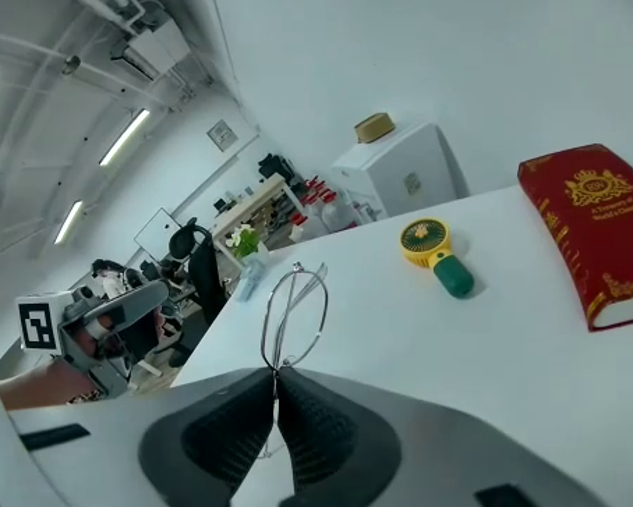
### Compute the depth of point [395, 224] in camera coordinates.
About 0.45m

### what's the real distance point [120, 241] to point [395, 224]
About 6.36m

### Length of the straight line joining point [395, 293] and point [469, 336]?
About 0.13m

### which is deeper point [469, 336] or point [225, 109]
Point [225, 109]

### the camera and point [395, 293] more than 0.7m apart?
No

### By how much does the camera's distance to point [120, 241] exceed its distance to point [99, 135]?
About 1.78m

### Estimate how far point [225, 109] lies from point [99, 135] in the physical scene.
About 2.67m

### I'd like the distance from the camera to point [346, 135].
About 1.22m

